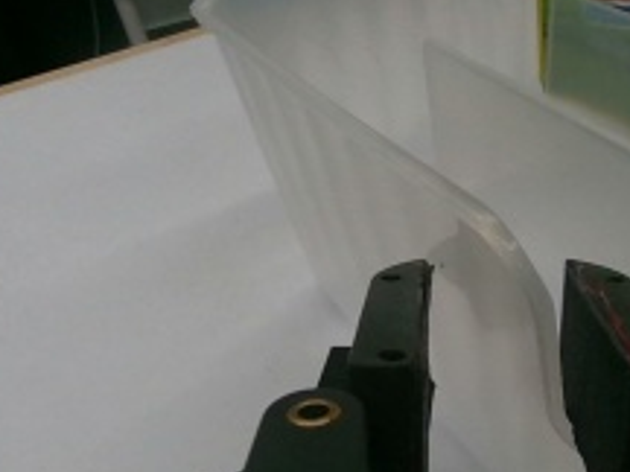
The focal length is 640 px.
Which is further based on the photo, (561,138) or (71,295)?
(71,295)

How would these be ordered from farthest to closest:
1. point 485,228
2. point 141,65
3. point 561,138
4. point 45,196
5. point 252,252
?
1. point 141,65
2. point 45,196
3. point 252,252
4. point 561,138
5. point 485,228

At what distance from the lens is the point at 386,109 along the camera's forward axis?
194 mm

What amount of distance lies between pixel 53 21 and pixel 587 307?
68.53 inches

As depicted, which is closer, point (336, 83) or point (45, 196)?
point (336, 83)

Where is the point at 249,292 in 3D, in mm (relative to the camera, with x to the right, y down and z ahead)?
(-20, 19, 212)

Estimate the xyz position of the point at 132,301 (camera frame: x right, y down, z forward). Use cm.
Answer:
(-5.8, 2.2, 22.0)

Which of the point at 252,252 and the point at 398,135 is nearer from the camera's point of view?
the point at 398,135

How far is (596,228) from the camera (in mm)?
151

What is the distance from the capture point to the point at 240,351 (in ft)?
0.64

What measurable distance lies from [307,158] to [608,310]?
6.1 centimetres

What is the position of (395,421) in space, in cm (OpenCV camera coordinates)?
(0.9, 2.1, 7.1)

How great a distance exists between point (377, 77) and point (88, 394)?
124mm

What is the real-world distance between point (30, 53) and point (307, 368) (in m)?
1.55

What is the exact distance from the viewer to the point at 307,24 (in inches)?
6.81

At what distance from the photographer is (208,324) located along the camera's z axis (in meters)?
0.20

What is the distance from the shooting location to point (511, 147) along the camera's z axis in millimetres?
168

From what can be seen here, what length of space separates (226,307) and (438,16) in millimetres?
111

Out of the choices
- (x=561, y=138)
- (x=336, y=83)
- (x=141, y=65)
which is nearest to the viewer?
(x=561, y=138)

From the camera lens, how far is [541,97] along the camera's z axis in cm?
14.7

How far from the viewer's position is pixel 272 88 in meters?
0.12

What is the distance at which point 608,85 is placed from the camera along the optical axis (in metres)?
0.18

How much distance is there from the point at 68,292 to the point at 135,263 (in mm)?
23
